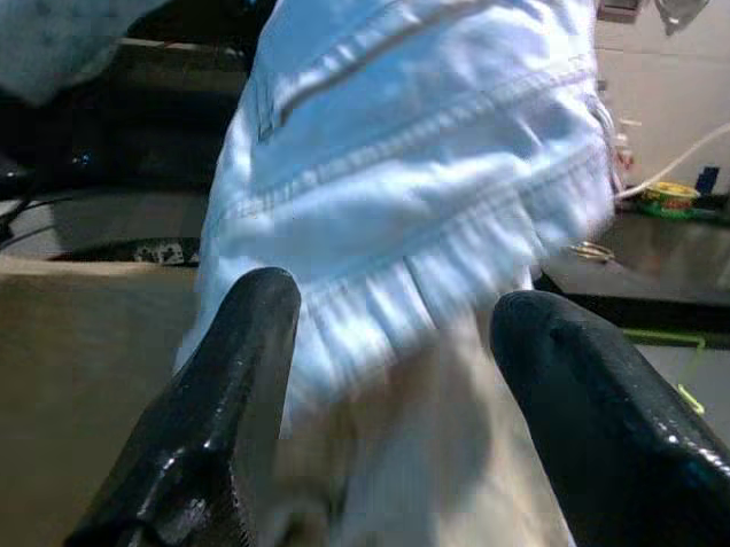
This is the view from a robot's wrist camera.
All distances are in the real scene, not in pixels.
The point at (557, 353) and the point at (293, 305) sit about 0.05 metres from each other.
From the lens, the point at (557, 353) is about 0.08 metres away.
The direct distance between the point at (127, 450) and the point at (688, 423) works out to 0.07 metres.
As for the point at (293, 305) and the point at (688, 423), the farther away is the point at (293, 305).
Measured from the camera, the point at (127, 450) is 0.06 metres away.
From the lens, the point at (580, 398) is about 0.07 metres away.
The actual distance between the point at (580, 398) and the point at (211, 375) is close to 0.05 metres.
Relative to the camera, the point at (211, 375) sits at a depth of 0.06 metres.
